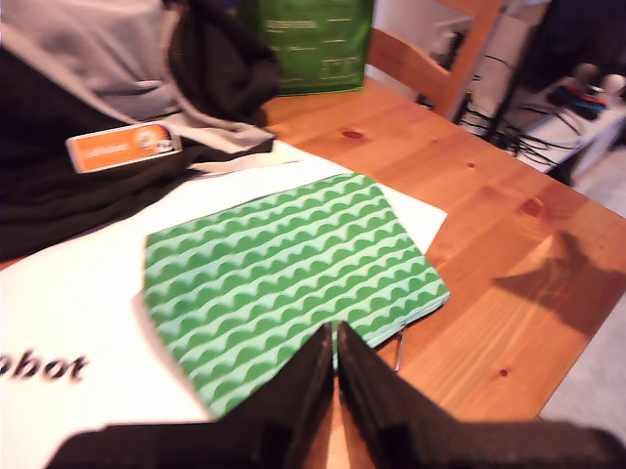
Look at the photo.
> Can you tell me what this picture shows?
A dark gripper hovers over a wooden table where a green wavy-patterned cloth lies on white material with printed lettering, next to a black and grey garment with an orange tag.
> From the camera, how far is the orange tag @ 122,146? Measure in centimeters. No need to be exact. Format: JSON
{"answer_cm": 45}
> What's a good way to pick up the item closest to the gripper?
Pinch it gently by an edge or corner, since it looks soft and flexible.
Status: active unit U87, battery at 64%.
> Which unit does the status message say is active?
U87
> Point 294,397 or point 326,25: which one is farther away from the camera? Format: JSON
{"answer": "point 326,25"}
> Compare the depth of point 325,341 and point 4,445; which is closer to the camera? Format: JSON
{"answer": "point 325,341"}
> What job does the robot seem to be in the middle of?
It seems to be handling fabric items on a table, perhaps picking up or folding a cloth.
> From where this photo was taken, how far away is point 337,118? Measure in centimeters. No need to be exact. Format: JSON
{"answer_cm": 60}
